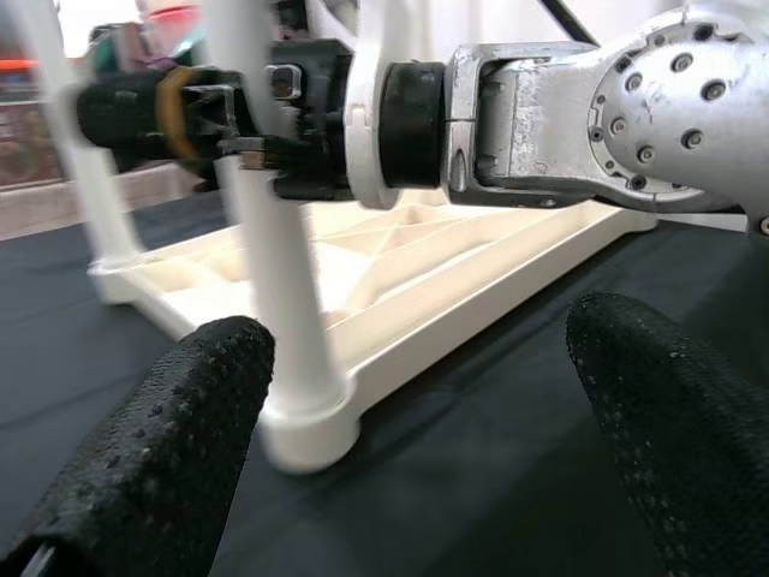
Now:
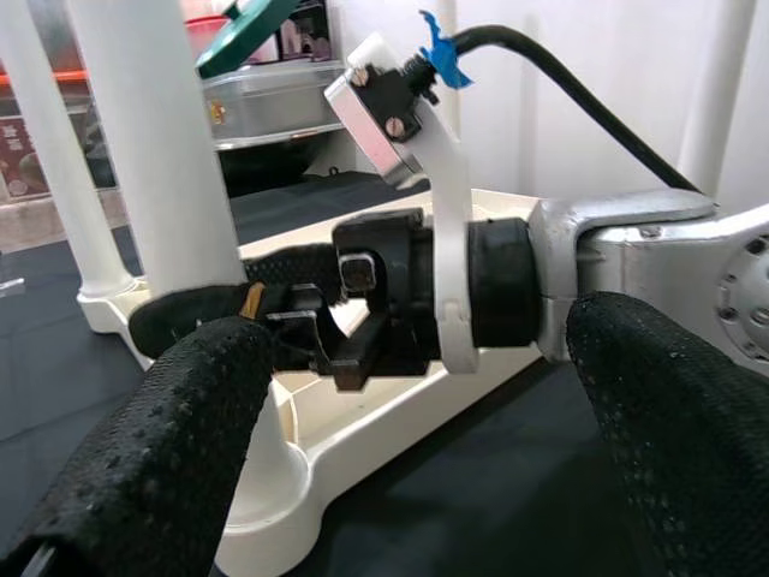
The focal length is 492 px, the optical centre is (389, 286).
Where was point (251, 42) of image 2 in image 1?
hidden
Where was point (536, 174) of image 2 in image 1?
hidden
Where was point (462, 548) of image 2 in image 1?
[495, 503]
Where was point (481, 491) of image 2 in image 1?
[507, 451]
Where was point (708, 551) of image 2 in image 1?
on the gripper
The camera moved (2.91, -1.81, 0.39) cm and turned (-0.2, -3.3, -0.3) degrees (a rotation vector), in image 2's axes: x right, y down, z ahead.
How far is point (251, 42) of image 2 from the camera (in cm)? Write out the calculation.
In image 1: hidden, so can't triangulate
Estimated depth ≈ 95.5 cm
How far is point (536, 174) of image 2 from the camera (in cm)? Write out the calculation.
In image 1: hidden, so can't triangulate
Estimated depth ≈ 73.7 cm
